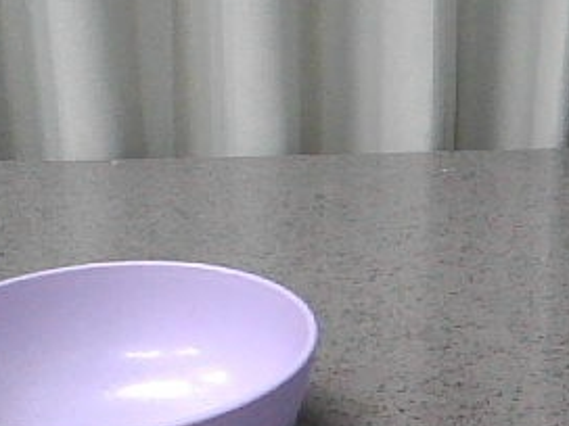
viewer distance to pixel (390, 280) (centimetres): 53
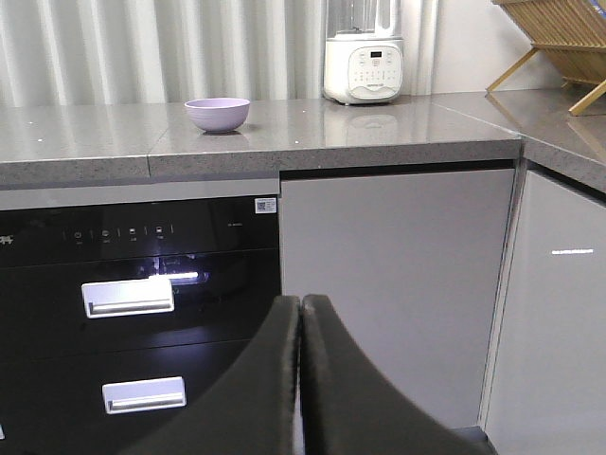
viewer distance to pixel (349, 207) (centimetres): 90
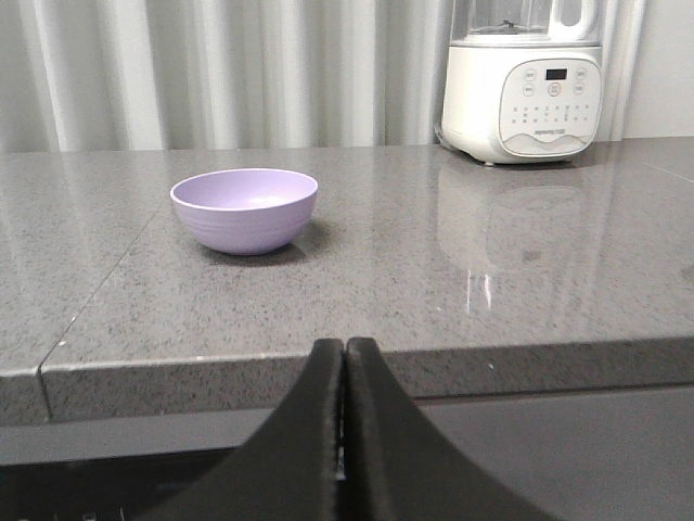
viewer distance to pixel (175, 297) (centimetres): 42
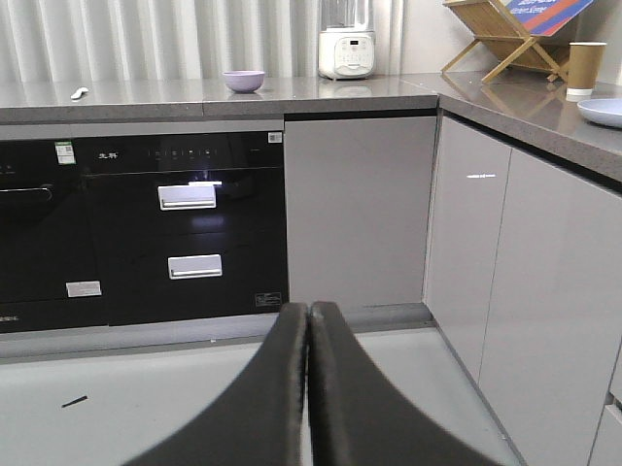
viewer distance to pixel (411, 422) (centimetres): 7
